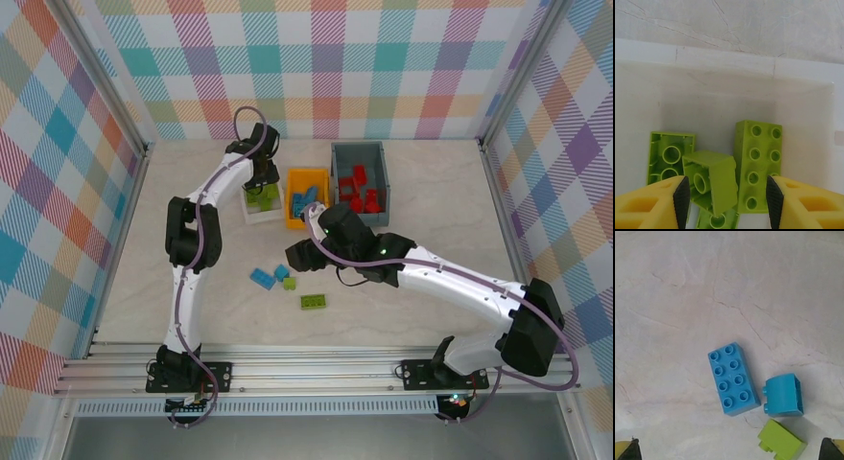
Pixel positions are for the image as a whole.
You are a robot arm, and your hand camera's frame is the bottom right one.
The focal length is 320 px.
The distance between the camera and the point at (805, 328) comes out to 31.5 centimeters.
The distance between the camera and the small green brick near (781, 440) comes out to 25.9 centimeters.
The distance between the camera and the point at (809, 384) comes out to 29.6 centimeters.
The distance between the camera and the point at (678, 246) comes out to 41.2 centimeters.
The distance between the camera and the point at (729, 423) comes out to 31.1 centimeters.
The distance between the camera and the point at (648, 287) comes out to 40.7 centimeters.
